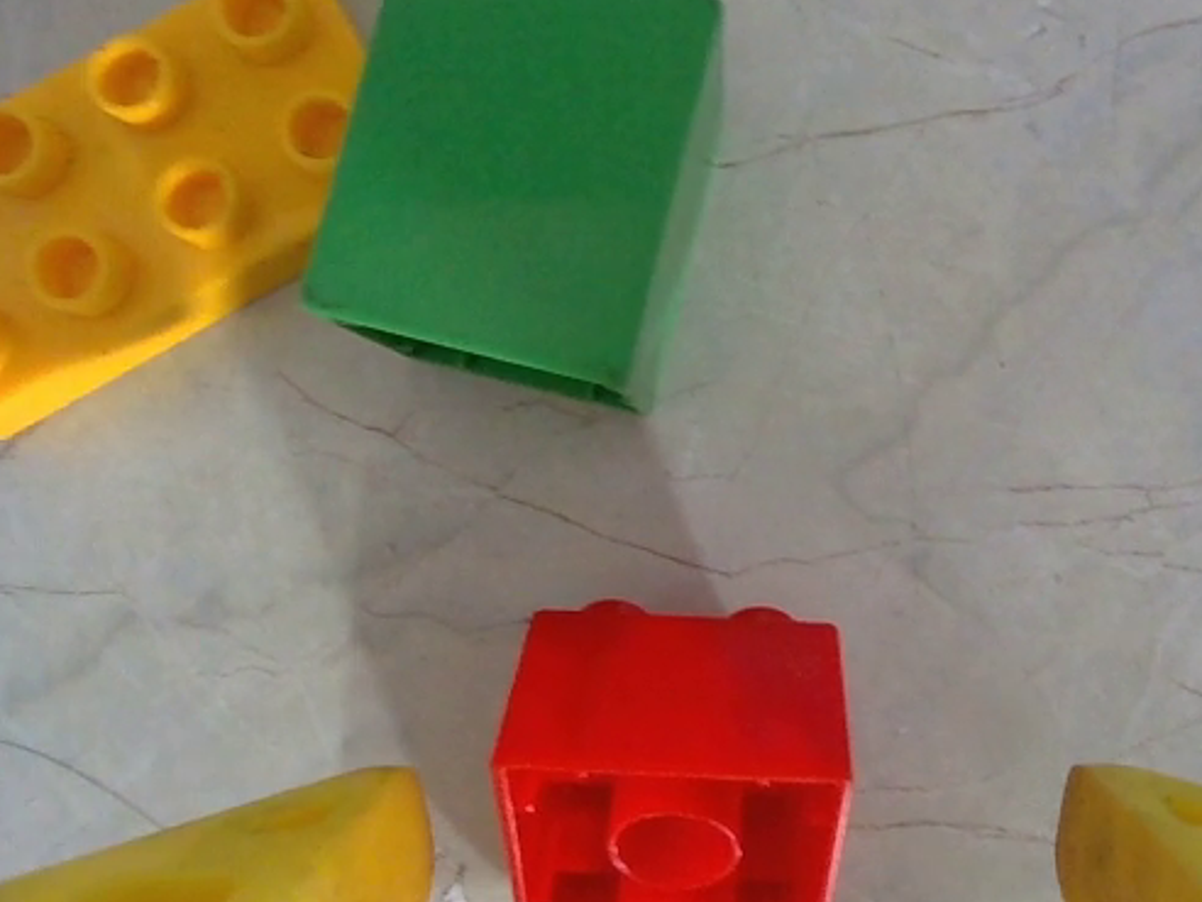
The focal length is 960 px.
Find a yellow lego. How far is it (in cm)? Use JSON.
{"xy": [147, 187], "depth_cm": 10.9}
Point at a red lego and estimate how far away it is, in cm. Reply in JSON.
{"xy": [675, 749], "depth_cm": 8.5}
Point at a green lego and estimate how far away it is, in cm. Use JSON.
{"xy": [516, 196], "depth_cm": 8.9}
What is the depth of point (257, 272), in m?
0.11
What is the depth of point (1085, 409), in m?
0.12
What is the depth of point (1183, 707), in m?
0.12
